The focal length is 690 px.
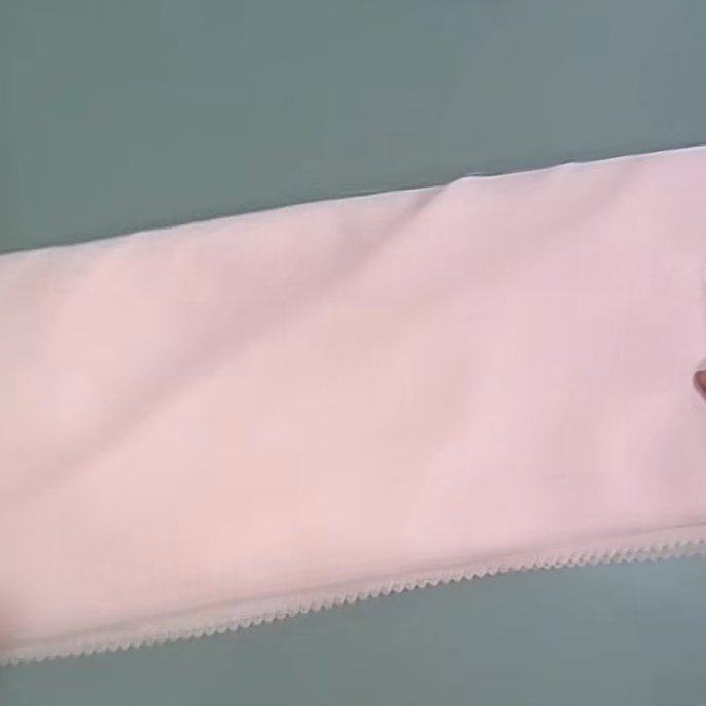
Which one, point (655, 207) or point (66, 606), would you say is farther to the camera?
point (655, 207)

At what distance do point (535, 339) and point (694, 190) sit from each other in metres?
0.120

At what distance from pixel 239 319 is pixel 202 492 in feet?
0.301

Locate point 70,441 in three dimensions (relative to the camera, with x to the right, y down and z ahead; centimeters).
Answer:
(-14.3, 4.7, 34.2)

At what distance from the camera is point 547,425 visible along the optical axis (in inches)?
14.42

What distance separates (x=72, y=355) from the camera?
35.3 cm

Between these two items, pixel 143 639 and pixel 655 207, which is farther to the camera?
pixel 655 207

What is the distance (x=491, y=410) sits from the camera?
14.32 inches

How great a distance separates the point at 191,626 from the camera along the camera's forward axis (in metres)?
0.340

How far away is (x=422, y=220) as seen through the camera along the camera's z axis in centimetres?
37.6

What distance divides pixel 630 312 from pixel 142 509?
10.97 inches

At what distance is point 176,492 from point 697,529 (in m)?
0.274

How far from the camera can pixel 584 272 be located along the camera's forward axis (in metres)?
0.380

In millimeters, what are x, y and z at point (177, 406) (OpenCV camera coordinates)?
(-90, 30, 351)

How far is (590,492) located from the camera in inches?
14.15

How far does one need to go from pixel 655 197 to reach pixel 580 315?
7.6 centimetres

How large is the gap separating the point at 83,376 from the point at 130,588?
0.111m

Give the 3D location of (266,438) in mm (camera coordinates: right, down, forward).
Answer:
(-45, 47, 353)

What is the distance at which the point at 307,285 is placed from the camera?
1.201ft

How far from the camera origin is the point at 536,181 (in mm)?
385
